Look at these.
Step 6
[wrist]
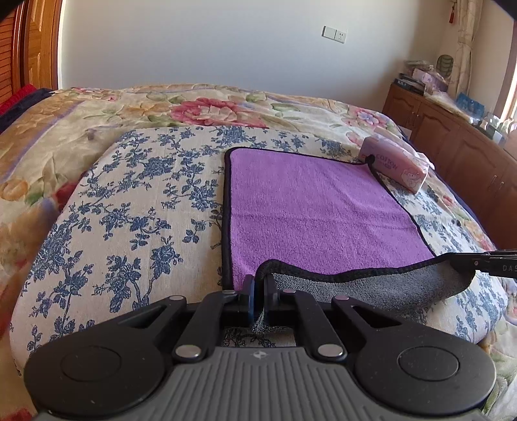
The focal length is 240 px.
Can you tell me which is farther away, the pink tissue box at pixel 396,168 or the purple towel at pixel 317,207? pink tissue box
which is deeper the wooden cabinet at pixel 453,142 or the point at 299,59 point at 299,59
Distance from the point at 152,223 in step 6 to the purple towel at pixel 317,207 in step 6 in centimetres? 19
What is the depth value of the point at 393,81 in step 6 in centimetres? 142
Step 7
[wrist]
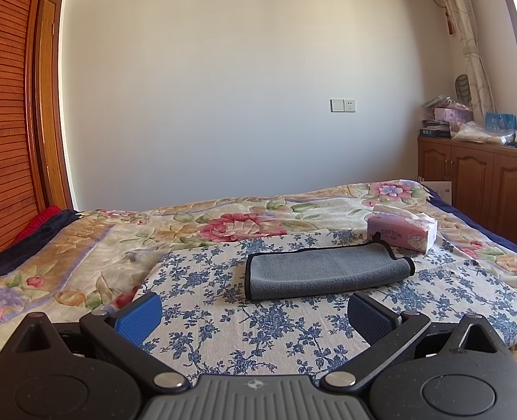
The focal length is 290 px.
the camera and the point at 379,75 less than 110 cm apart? No.
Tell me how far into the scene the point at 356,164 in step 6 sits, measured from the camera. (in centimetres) 44
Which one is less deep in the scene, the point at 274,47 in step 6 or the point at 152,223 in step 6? point at 152,223 in step 6
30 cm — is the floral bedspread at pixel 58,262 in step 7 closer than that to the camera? No.
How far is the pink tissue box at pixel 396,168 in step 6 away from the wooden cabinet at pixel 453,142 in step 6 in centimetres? 105
